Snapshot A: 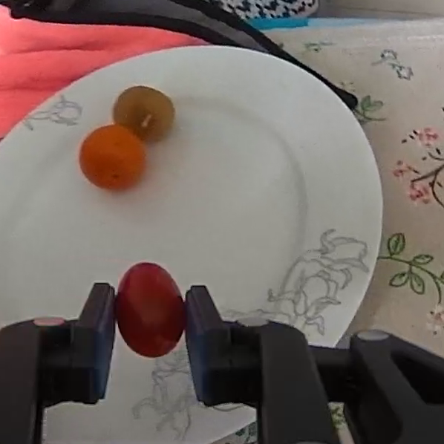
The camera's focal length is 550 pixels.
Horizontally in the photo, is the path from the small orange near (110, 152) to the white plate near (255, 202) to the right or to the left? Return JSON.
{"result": "right"}

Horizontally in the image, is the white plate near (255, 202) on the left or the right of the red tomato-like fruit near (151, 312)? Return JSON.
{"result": "right"}

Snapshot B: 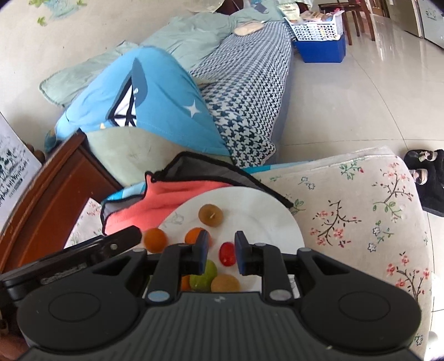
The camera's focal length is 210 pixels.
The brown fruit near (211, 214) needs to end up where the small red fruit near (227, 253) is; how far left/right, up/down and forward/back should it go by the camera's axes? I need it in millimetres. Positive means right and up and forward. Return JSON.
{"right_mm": 18, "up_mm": -36, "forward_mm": -32}

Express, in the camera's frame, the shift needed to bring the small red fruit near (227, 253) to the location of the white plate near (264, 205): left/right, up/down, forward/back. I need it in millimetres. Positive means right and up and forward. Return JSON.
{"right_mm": 41, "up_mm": 47, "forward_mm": 21}

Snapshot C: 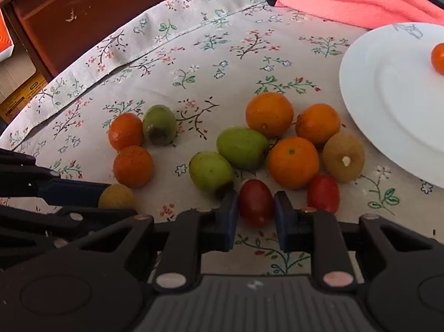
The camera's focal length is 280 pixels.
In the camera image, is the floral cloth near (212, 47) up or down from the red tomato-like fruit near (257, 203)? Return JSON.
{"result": "up"}

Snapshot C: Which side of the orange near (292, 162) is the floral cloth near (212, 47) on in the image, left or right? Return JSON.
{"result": "left"}

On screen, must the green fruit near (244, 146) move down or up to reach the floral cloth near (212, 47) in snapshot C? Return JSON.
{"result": "up"}

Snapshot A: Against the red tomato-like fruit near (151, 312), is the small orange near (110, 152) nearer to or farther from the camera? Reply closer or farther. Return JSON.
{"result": "farther"}

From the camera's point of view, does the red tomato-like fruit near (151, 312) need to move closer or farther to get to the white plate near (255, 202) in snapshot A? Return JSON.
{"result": "farther"}

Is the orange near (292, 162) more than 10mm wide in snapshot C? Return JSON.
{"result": true}

